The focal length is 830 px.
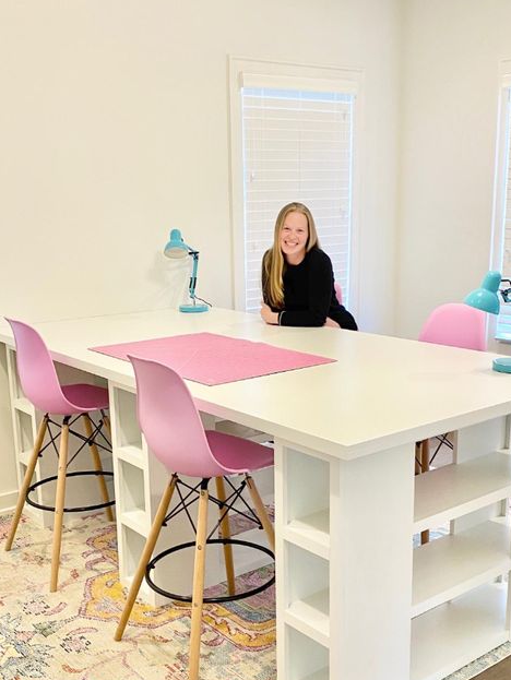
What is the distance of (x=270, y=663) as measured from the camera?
8.05 ft

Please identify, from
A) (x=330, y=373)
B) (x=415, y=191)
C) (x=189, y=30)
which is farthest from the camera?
(x=415, y=191)

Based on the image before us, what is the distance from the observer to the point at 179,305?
418cm

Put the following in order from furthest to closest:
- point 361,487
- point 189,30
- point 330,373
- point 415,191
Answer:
point 415,191 > point 189,30 > point 330,373 > point 361,487

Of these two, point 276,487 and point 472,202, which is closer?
point 276,487

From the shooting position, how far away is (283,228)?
3665mm

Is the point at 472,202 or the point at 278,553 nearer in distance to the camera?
the point at 278,553

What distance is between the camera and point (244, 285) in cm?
441

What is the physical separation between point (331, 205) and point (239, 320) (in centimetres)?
130

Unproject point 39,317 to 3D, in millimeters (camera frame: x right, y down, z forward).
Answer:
(-964, -99, 3756)

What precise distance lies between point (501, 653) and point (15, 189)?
264 centimetres

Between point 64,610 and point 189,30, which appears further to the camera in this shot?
point 189,30

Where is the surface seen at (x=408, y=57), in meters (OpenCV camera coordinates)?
(0.88, -1.62, 4.93)

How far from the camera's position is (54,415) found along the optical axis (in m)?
3.18

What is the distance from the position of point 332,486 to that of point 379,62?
11.4 ft

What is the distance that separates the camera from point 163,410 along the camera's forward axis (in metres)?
2.30

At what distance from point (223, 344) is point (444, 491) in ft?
3.63

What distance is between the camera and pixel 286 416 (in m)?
2.16

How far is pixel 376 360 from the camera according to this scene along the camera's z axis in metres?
2.86

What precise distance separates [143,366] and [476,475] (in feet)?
3.53

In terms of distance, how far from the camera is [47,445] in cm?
346

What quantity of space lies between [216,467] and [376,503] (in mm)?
458

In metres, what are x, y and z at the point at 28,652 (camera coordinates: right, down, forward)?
(-0.71, 0.98, 2.55)
